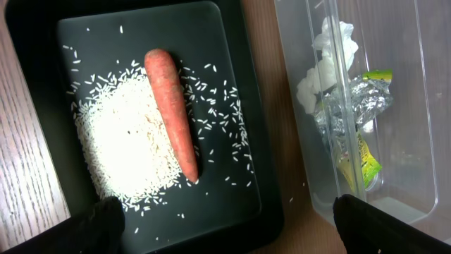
### The black tray located at <230, 223>, left or right of the fingertips, and how much?
Estimate: 5 mm right.

### Measured only along the gripper's pointing direction, how far away from the fingertips is the carrot located at <158, 63>?
Estimated 150 mm.

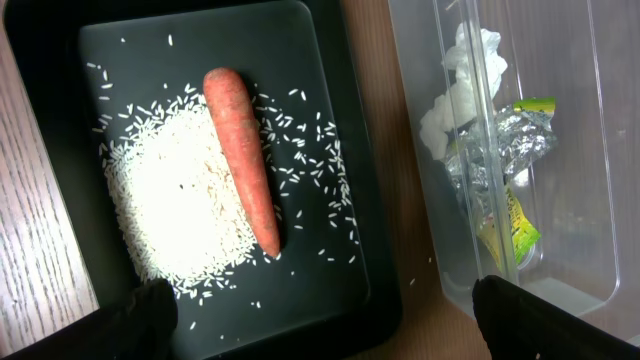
### The carrot located at <225, 90>, left or right of the fingertips, and how much?
Estimate: 64 mm left.

### Measured only along the gripper's pointing direction, how far away from the fingertips is the black tray located at <330, 314>?
Estimated 121 mm.

